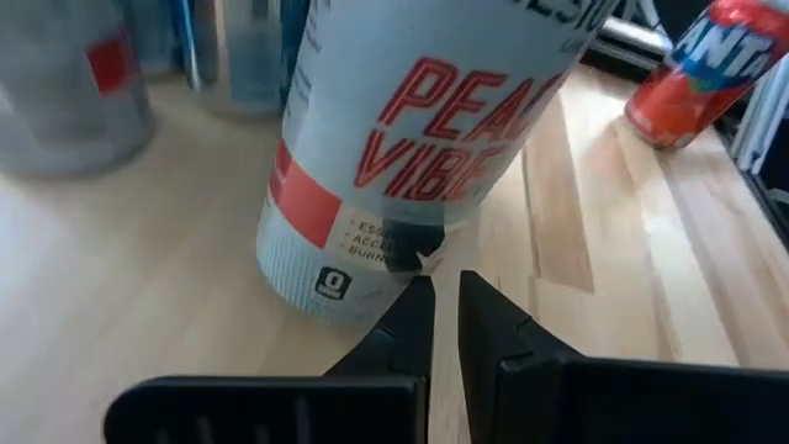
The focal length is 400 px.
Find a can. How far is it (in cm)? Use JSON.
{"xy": [231, 26], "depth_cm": 14.5}
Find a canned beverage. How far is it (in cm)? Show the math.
Position in the image: (732, 45)
Edge pixels: (682, 37), (740, 95)
Size in the image = √((740 - 682)² + (95 - 37)²) = 82 px
True size ≈ 6.4 cm
Depth = focal length × true size / size in the image = 400 × 6.4 / 82 = 31.2 cm
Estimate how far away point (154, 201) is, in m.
0.144
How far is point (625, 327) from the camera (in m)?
0.224
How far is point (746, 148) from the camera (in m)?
0.380
